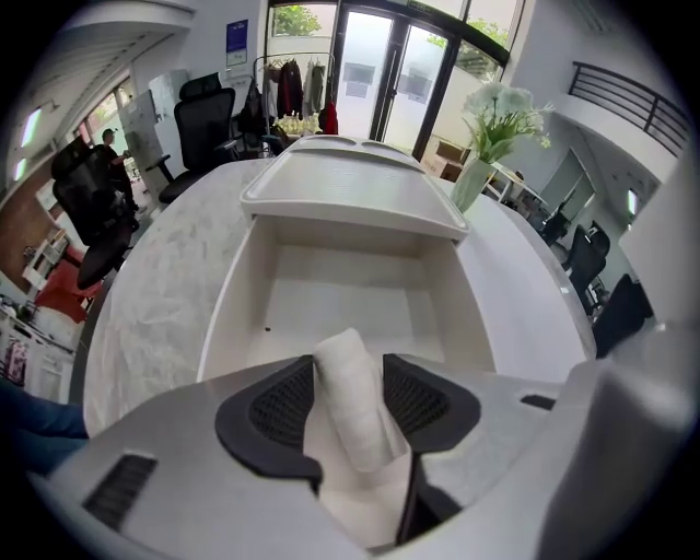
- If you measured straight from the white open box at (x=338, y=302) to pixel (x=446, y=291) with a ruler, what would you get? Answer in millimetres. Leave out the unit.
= 103
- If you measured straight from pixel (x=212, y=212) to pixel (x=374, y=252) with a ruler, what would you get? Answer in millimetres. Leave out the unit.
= 271
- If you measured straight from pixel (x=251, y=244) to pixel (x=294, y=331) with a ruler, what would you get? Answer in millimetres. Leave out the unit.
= 78
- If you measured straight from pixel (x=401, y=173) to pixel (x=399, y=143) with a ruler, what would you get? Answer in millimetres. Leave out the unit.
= 3078
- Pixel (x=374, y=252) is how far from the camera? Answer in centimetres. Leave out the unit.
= 18.7
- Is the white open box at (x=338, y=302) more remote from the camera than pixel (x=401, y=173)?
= no
